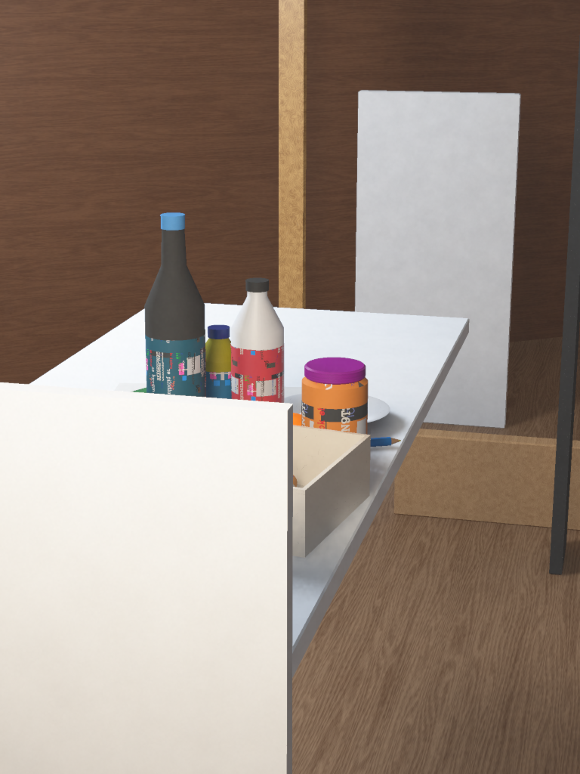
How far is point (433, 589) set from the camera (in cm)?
332.8

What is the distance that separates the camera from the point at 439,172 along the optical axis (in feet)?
14.247

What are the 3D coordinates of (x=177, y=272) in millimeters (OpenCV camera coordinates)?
(-139, -142, 1755)

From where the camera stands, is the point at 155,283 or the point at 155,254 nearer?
the point at 155,283

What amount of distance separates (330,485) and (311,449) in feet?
0.467

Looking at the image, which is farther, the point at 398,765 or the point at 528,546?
the point at 528,546

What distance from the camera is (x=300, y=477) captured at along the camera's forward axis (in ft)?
5.524

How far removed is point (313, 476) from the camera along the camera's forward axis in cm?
167.7

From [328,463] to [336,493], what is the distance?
116 mm

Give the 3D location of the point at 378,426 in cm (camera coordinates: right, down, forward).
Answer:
(12.0, 5.4, 192.0)

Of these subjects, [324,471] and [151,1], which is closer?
[324,471]

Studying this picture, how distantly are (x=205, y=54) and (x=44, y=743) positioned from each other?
3.804m

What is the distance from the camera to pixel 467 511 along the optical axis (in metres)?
3.741

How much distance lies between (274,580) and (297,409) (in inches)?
30.83

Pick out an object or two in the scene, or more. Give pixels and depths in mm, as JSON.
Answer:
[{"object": "bottle", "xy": [257, 348], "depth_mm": 1816}]

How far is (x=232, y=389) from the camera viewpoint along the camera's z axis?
1.857 m

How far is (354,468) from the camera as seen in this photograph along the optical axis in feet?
5.247

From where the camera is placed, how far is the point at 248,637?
47.90 inches
